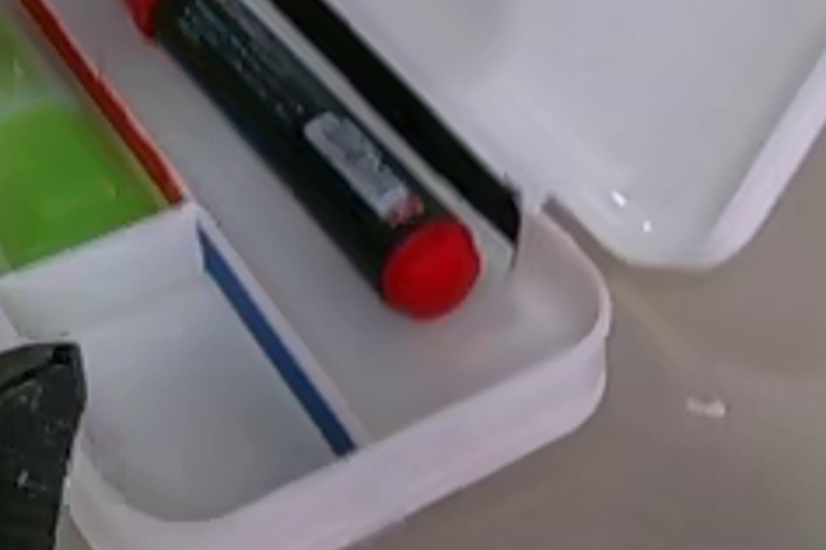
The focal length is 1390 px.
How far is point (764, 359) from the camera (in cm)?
23.9
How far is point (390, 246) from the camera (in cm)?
22.7
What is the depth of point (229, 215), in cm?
25.8
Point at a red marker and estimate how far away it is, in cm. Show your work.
Pixel: (372, 208)
Opposite edges: (252, 145), (320, 79)
Size in pixels = √((320 - 252)² + (145 - 79)²) = 95 px
Physical size ≈ 1.7 cm
Distance from the camera = focal length × physical size / size in pixels = 1390 × 1.7 / 95 = 24.9 cm
